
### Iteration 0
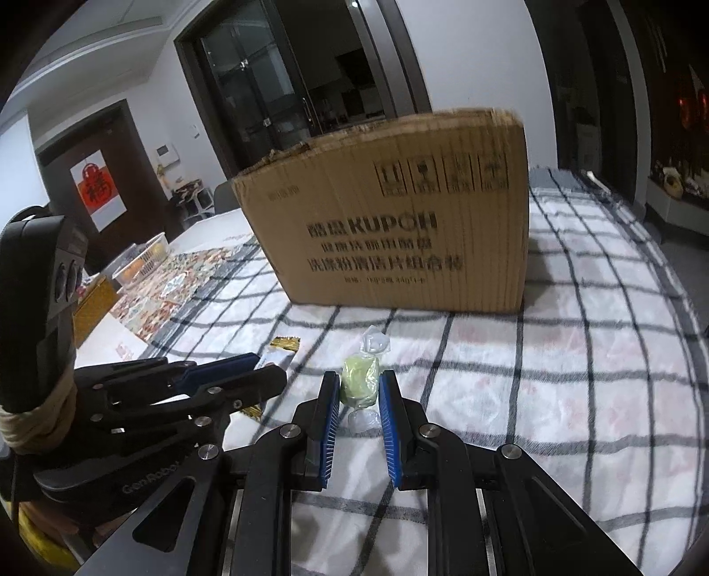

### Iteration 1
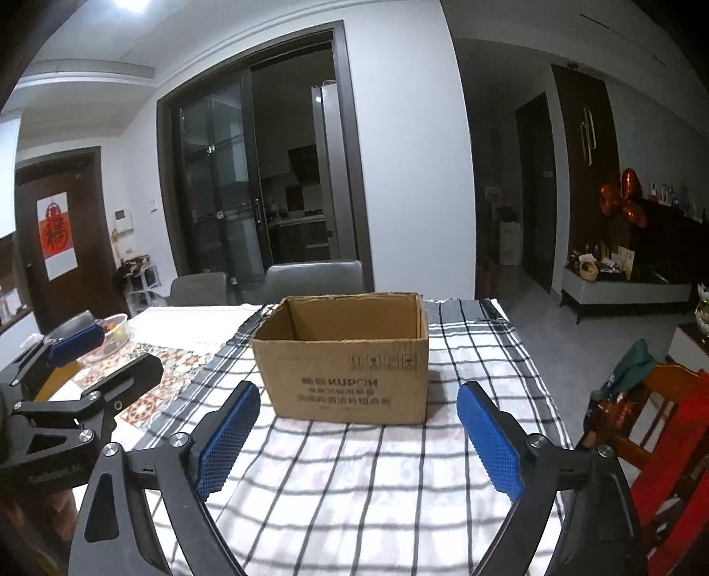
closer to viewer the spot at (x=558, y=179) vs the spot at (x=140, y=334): the spot at (x=140, y=334)
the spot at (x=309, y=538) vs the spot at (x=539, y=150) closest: the spot at (x=309, y=538)
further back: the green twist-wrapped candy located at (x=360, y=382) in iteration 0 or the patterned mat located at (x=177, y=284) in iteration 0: the patterned mat
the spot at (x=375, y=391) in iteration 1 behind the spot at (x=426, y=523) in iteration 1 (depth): 12 cm
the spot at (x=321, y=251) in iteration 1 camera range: 360 cm
